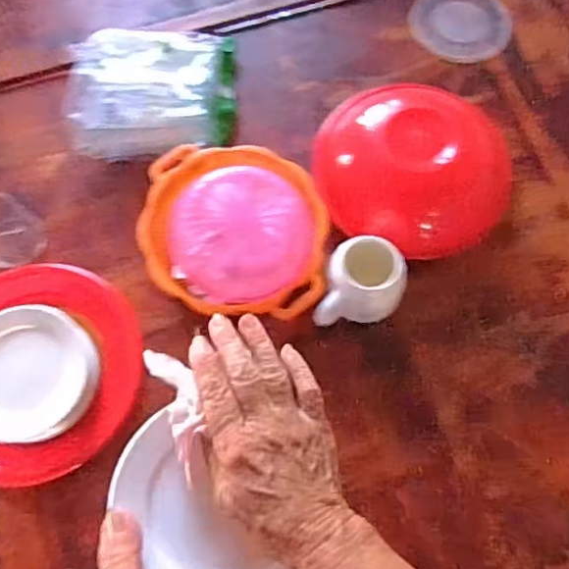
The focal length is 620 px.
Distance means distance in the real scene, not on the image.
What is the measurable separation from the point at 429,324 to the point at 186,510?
443mm

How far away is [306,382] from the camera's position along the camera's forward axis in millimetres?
418

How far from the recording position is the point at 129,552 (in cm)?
37.8

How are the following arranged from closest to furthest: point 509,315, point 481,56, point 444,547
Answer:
point 444,547, point 509,315, point 481,56

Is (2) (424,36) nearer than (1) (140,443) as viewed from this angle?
No

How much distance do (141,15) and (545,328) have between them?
0.74 m

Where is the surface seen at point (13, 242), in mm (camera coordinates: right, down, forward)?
(-369, -57, 832)

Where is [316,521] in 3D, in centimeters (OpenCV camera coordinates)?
(1.8, 13.7, 36.5)

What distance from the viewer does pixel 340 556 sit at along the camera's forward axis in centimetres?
35.4

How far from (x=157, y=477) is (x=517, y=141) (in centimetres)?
68.8

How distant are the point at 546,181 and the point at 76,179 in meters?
0.65

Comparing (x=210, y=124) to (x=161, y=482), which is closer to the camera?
(x=161, y=482)

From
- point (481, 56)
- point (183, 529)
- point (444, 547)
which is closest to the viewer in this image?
point (183, 529)

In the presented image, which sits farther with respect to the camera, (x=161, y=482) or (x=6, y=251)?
(x=6, y=251)

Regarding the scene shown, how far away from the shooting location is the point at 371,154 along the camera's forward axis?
78.3 cm

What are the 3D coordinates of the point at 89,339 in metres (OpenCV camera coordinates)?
(-0.230, 0.064, 0.727)

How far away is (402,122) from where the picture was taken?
2.517ft

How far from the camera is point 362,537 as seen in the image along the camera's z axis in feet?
1.21

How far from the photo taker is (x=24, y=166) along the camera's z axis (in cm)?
90.5

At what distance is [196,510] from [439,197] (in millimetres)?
514

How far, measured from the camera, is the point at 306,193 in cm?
74.6

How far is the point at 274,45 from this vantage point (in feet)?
2.96

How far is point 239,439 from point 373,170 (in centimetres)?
48.9
